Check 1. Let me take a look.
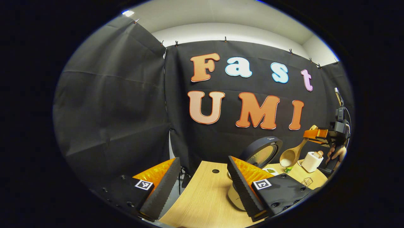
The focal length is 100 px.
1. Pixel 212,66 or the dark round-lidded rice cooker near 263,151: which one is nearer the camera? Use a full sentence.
When pixel 212,66 and the dark round-lidded rice cooker near 263,151 are compared by distance to the camera, the closer is the dark round-lidded rice cooker near 263,151.
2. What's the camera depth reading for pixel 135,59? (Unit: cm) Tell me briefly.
The distance from the camera to pixel 135,59 is 50.2 cm.
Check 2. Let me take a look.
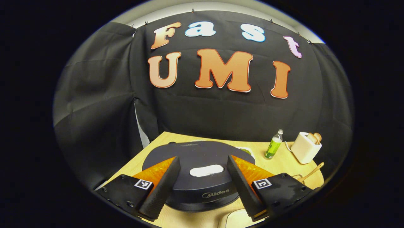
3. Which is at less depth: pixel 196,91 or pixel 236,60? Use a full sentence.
Weighing pixel 196,91 against pixel 236,60 for camera distance, the nearer is pixel 236,60.
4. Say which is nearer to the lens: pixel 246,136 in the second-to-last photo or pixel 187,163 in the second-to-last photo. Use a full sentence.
Comparing how far pixel 246,136 in the second-to-last photo and pixel 187,163 in the second-to-last photo are from the camera, the nearer is pixel 246,136 in the second-to-last photo.
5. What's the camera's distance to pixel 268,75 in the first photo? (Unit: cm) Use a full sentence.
The z-distance from the camera to pixel 268,75 in the first photo is 67.4 cm.
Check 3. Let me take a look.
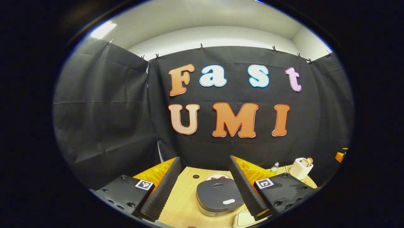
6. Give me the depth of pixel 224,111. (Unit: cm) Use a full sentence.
In this image, the depth of pixel 224,111 is roughly 78.2 cm.
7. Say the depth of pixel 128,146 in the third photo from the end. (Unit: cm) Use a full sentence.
The estimated depth of pixel 128,146 in the third photo from the end from the camera is 46.9 cm.
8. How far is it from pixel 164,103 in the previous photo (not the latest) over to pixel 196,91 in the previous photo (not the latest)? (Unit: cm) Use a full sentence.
The distance of pixel 164,103 in the previous photo (not the latest) from pixel 196,91 in the previous photo (not the latest) is about 30.5 cm.
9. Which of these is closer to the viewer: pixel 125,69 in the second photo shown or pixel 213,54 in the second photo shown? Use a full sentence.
Between pixel 125,69 in the second photo shown and pixel 213,54 in the second photo shown, the one that comes first in depth is pixel 213,54 in the second photo shown.
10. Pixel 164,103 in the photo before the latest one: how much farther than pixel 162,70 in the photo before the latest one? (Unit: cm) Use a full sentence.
The depth of pixel 164,103 in the photo before the latest one exceeds that of pixel 162,70 in the photo before the latest one by 13.0 cm.
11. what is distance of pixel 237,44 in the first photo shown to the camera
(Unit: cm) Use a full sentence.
The distance between the camera and pixel 237,44 in the first photo shown comes out to 71.4 cm.
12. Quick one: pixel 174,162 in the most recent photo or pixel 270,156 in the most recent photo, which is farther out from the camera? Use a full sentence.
Checking pixel 270,156 in the most recent photo against pixel 174,162 in the most recent photo, the farther from the camera turns out to be pixel 270,156 in the most recent photo.
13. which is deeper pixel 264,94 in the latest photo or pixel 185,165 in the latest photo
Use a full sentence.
Comparing pixel 264,94 in the latest photo with pixel 185,165 in the latest photo, the object at greater depth is pixel 185,165 in the latest photo.
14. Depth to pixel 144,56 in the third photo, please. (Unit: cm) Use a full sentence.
The image puts pixel 144,56 in the third photo at a depth of 91.9 cm.
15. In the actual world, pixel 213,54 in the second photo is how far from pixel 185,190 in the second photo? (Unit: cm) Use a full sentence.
Measured in 3D, the distance from pixel 213,54 in the second photo to pixel 185,190 in the second photo is 70.6 cm.
